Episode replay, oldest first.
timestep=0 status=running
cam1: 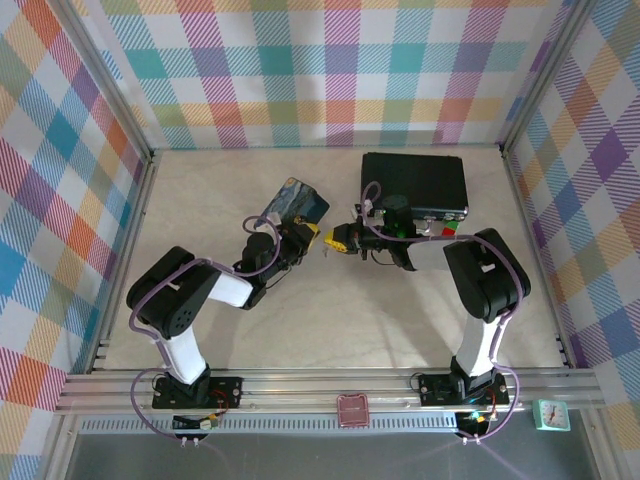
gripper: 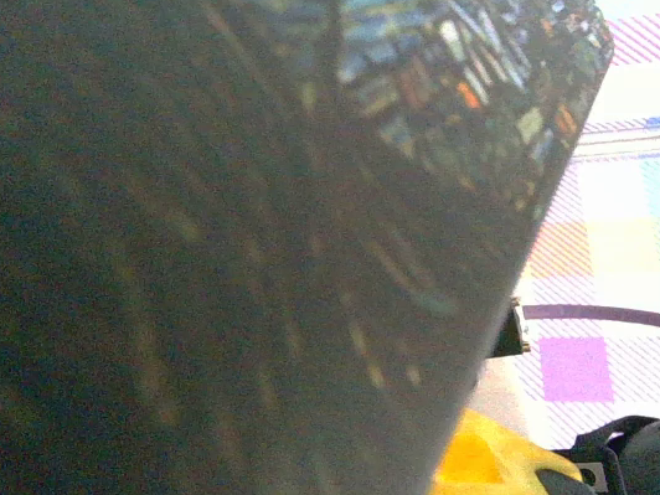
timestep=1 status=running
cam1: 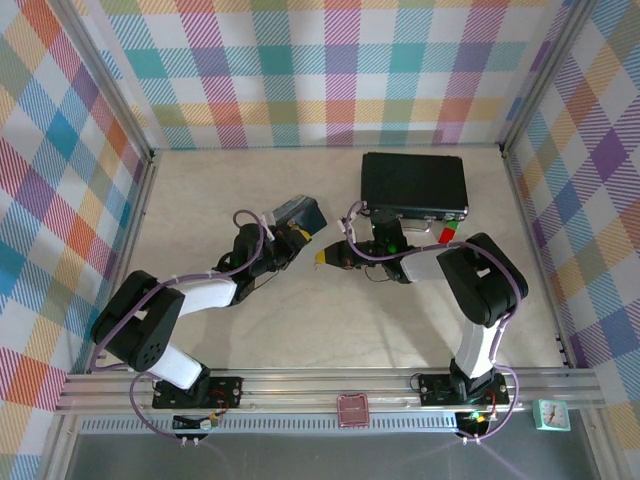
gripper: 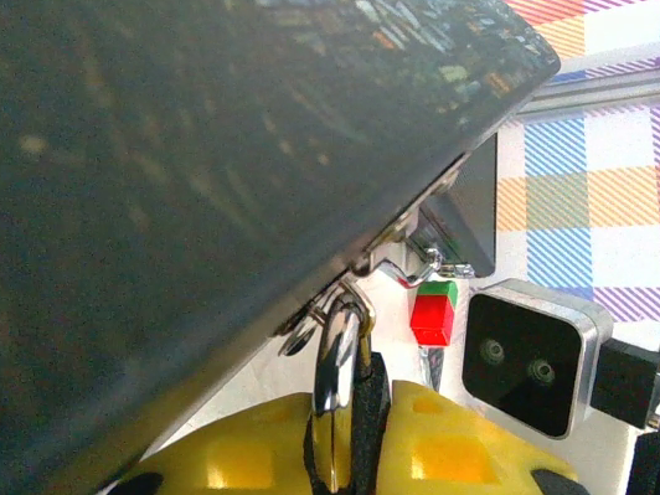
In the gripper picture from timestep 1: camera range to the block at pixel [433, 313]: 46.8 cm.
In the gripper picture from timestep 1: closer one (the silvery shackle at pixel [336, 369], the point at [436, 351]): The silvery shackle at pixel [336, 369].
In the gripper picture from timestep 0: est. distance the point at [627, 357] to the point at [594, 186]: 26.2 cm.
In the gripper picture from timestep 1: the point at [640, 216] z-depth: 67.5 cm.
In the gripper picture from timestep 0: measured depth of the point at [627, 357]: 66.5 cm.
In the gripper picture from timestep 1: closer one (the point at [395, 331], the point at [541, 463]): The point at [541, 463].
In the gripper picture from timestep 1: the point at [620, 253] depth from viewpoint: 67.8 cm.
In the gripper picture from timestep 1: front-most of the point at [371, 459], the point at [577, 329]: The point at [371, 459].
